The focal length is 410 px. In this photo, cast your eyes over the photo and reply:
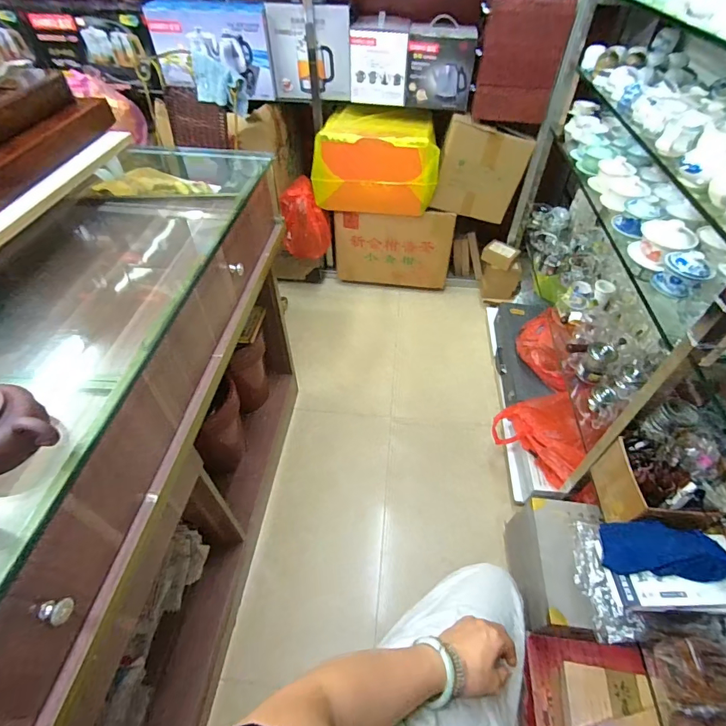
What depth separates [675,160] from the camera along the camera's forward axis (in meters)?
0.78

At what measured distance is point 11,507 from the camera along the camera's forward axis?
43.2cm

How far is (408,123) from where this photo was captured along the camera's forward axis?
1.48 metres

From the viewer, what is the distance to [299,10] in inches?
51.86

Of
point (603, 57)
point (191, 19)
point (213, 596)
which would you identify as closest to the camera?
point (213, 596)

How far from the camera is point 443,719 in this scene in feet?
1.53

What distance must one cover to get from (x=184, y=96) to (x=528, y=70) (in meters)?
1.14

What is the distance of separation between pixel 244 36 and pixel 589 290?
1.42 metres

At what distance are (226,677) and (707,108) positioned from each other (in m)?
1.67

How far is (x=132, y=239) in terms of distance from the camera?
2.15 meters

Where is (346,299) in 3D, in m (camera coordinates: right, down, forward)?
(-0.074, -0.305, 1.946)

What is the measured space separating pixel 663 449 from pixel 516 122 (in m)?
1.20

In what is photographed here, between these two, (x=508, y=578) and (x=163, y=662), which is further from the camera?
(x=163, y=662)

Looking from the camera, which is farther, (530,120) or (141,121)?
(141,121)

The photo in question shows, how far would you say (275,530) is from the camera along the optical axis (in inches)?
49.18

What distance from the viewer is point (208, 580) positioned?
1.03 metres

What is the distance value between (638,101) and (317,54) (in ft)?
3.40

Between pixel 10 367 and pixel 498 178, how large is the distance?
5.109 feet

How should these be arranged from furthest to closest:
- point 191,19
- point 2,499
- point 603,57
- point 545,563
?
point 191,19 > point 603,57 > point 545,563 > point 2,499

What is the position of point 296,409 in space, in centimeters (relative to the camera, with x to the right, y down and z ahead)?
(-24.4, 17.1, 151.9)

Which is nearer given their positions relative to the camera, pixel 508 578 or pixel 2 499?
pixel 2 499

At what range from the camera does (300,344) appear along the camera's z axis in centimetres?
171.7

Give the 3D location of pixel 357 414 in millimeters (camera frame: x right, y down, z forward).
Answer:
(-19, 192, 1534)
